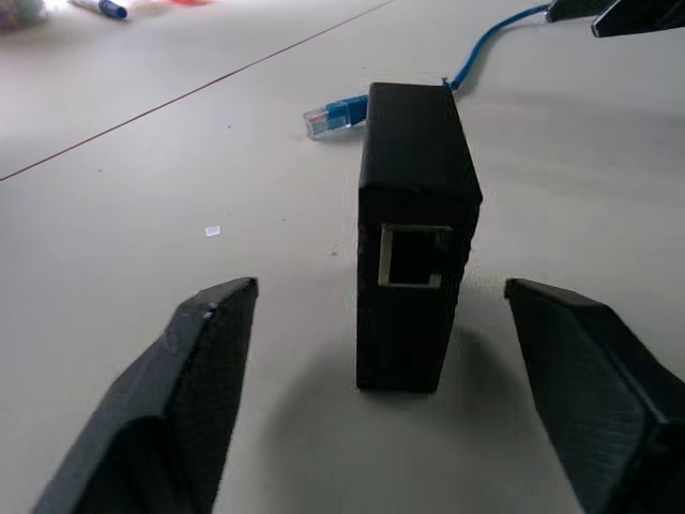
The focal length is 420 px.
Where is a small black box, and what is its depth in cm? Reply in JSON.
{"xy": [420, 190], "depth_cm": 7.4}
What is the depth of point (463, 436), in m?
0.095
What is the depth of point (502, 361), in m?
0.108
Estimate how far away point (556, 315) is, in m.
0.079
